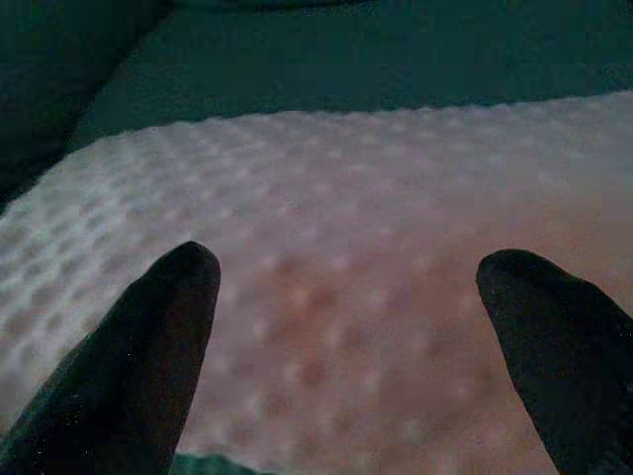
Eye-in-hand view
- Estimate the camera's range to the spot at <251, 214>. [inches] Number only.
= 6.2
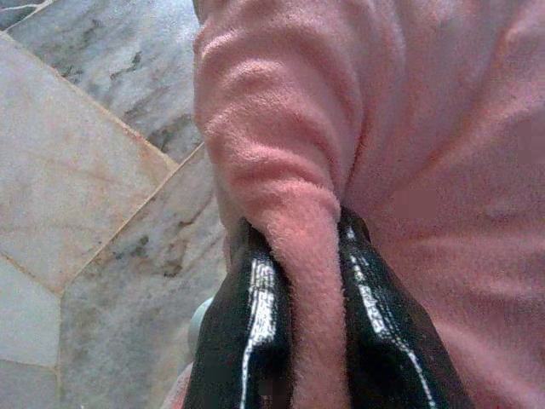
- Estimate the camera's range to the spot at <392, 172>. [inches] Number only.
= 3.9
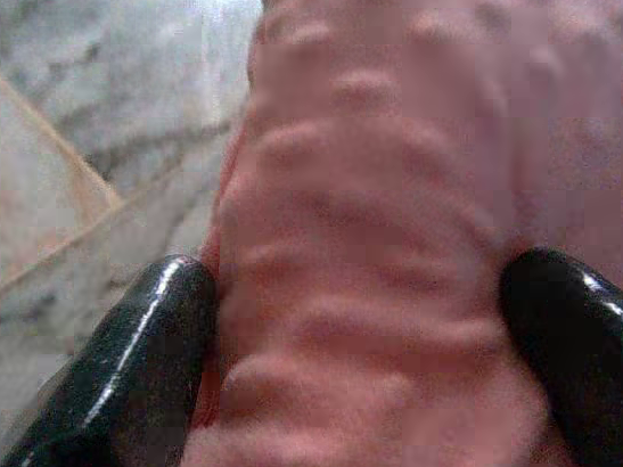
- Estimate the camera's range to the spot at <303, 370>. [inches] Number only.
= 3.0
